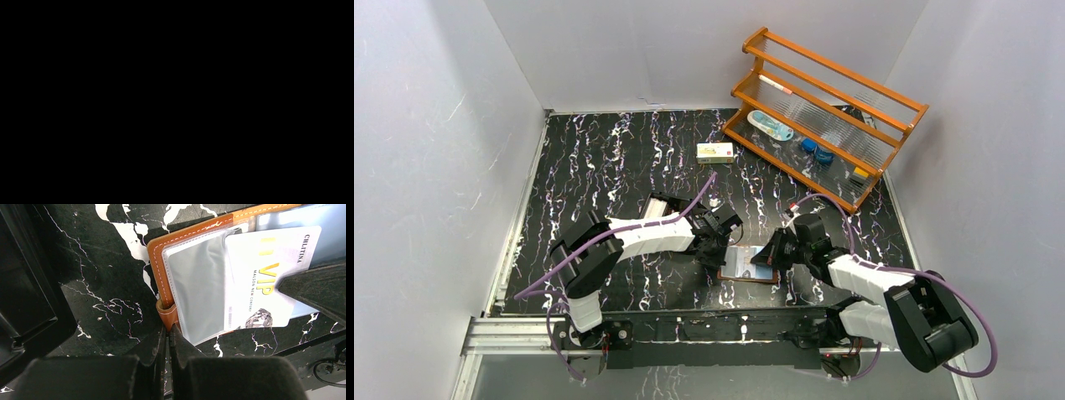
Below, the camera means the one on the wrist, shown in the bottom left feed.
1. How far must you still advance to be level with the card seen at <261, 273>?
1.5 centimeters
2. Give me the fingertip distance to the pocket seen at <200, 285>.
4.6 centimeters
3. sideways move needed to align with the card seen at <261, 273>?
6.8 centimeters to the right
